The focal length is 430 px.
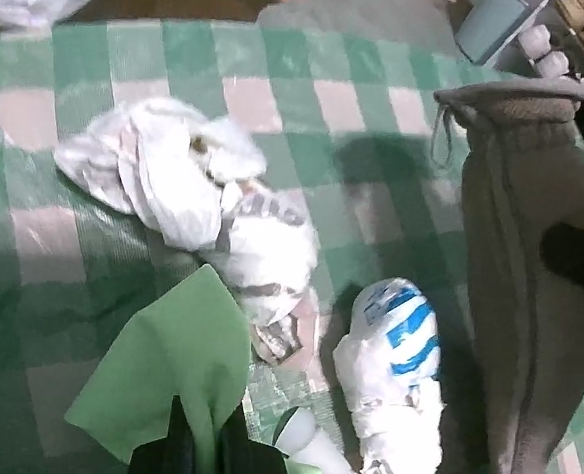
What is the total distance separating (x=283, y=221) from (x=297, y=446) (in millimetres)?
93

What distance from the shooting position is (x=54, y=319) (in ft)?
0.467

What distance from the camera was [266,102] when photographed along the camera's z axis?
0.761ft

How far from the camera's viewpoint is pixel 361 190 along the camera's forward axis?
0.801ft

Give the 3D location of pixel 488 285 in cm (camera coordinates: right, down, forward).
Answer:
(9.1, 1.9, 18.0)

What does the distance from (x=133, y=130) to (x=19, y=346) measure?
97mm

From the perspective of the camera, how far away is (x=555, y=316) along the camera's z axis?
146 mm

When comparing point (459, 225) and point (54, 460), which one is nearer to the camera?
point (54, 460)

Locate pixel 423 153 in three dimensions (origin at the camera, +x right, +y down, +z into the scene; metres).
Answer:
(0.091, -0.058, 0.278)

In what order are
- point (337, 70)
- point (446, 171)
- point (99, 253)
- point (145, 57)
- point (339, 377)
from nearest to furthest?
point (99, 253) < point (339, 377) < point (145, 57) < point (337, 70) < point (446, 171)

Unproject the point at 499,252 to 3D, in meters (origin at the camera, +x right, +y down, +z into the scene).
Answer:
(0.091, 0.004, 0.170)

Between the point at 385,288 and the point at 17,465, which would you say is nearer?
the point at 17,465

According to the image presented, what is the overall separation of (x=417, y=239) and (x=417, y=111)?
0.098 m

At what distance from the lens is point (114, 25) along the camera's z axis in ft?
0.648

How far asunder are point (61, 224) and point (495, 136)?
184mm

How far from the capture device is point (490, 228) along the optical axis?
17.4 centimetres

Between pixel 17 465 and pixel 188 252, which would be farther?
pixel 188 252

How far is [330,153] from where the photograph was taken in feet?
0.794

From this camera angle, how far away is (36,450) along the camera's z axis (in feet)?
0.388

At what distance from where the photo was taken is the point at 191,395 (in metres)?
0.099

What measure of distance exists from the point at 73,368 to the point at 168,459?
0.262ft

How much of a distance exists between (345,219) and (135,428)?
15.7cm

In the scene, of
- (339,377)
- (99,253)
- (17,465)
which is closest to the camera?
(17,465)
